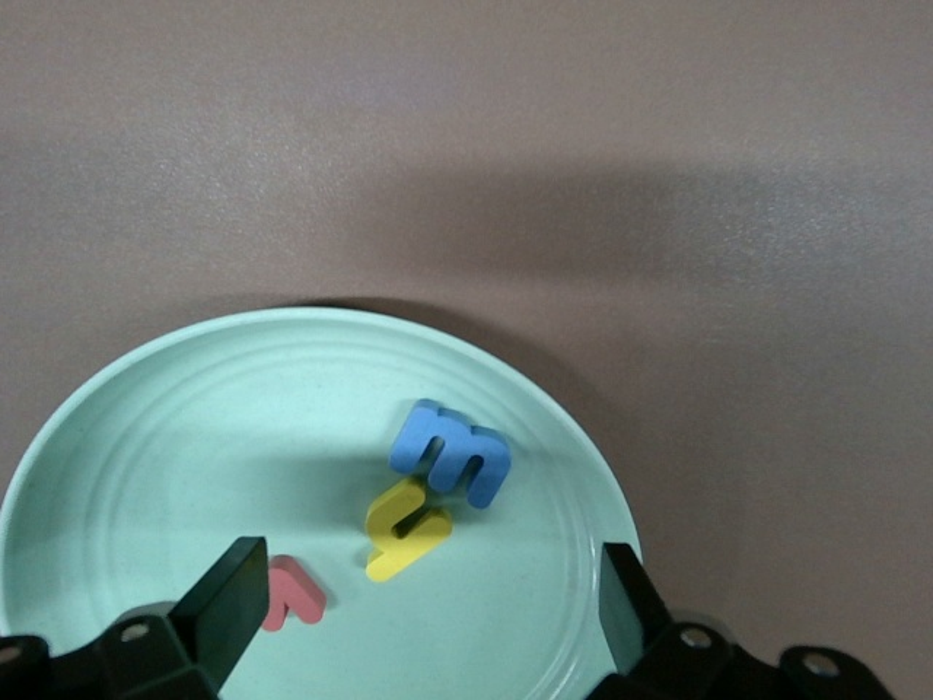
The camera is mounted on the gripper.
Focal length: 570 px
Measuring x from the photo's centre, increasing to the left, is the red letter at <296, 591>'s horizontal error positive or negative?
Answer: Positive.
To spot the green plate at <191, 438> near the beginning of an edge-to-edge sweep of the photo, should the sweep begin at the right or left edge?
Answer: Left.
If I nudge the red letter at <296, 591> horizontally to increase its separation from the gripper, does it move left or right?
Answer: Left.
